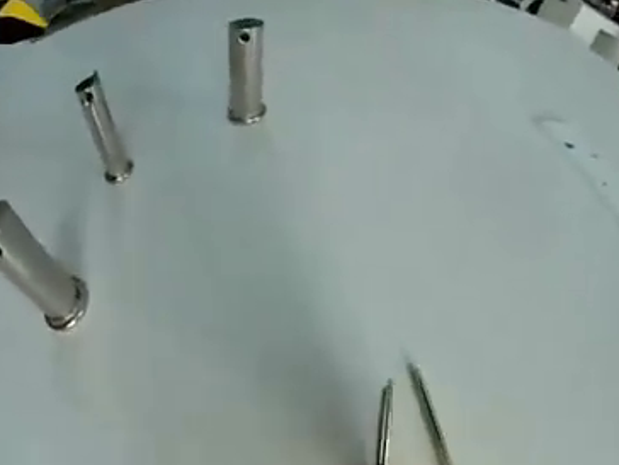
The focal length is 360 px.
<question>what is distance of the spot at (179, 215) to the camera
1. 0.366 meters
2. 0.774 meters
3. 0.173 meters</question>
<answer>3. 0.173 meters</answer>
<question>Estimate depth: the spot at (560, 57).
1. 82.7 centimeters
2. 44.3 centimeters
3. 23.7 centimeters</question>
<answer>2. 44.3 centimeters</answer>
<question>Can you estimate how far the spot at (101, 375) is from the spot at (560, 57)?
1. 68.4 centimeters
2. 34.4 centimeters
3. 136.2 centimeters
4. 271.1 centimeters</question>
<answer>1. 68.4 centimeters</answer>
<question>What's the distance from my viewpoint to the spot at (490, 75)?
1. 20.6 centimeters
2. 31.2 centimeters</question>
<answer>2. 31.2 centimeters</answer>
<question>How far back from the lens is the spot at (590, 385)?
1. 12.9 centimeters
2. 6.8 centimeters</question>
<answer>1. 12.9 centimeters</answer>
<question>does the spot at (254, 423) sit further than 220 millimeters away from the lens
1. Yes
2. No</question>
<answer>2. No</answer>
